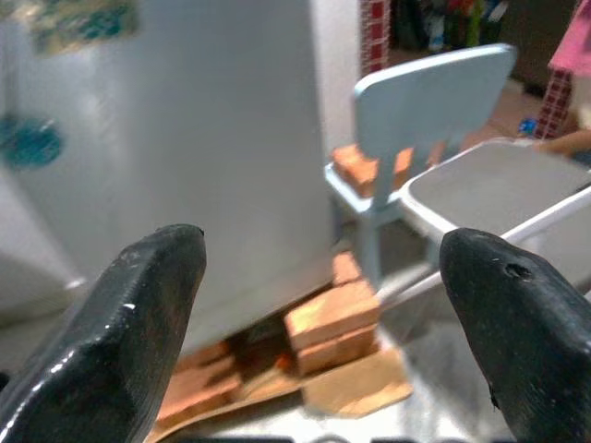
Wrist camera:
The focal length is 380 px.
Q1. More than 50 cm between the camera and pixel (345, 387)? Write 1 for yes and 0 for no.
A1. 1

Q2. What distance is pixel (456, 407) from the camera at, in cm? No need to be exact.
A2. roughly 83 cm

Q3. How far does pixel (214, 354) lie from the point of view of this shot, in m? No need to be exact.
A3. roughly 0.91 m

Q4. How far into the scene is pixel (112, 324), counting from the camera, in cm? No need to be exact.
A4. roughly 6 cm

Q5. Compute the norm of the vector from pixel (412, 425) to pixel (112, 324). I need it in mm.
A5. roughly 912 mm

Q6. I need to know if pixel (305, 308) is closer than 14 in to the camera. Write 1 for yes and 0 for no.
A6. 0

